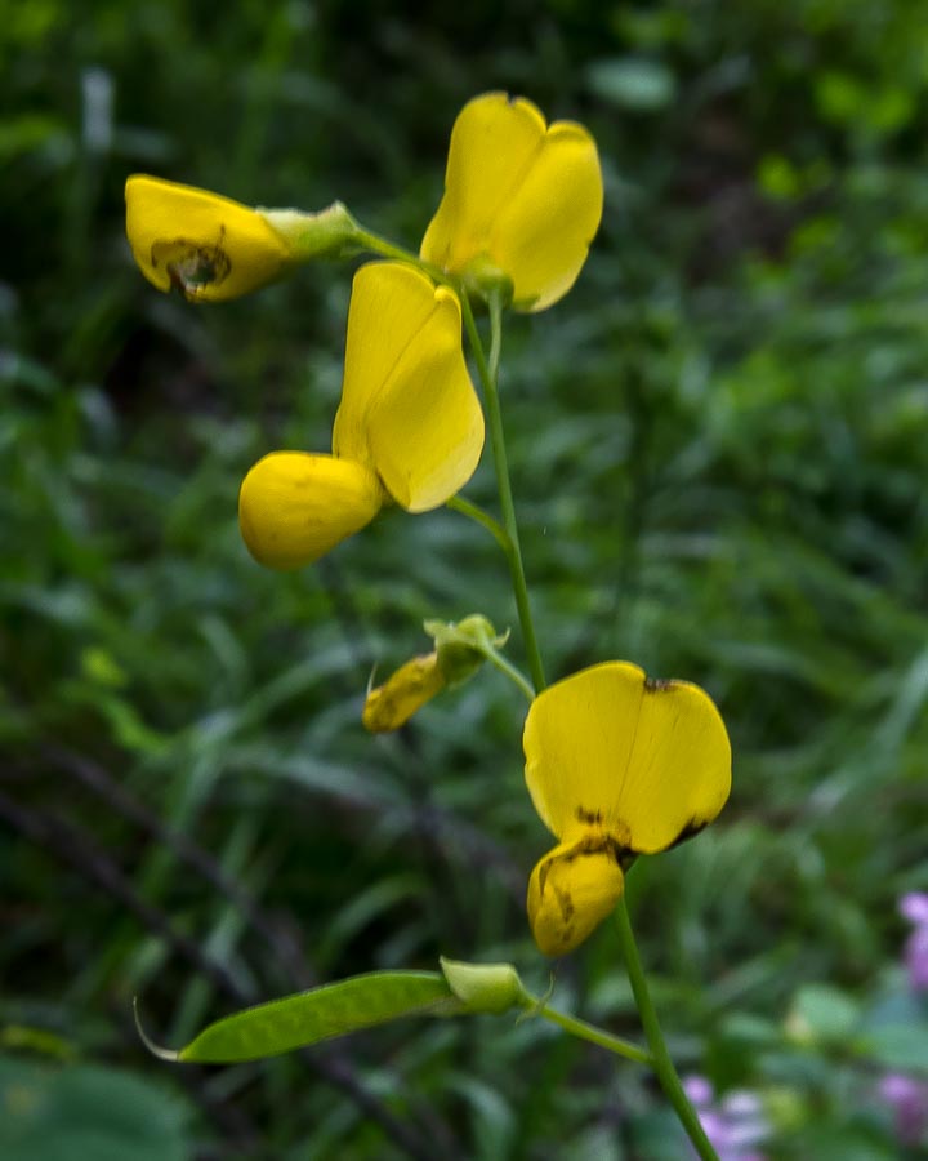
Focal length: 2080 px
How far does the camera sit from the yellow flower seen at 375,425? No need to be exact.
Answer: 7 in
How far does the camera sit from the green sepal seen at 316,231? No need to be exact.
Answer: 7 in
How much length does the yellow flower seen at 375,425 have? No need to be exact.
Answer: 1 in
